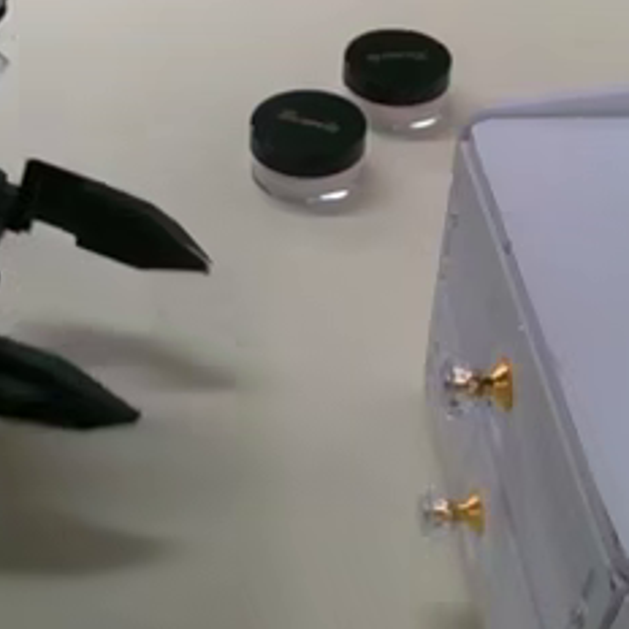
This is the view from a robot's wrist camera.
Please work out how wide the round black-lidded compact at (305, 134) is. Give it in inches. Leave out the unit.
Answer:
1.9
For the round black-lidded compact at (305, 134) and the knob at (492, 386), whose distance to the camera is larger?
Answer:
round black-lidded compact
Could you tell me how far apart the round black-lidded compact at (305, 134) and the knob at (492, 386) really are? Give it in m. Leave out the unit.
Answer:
0.224
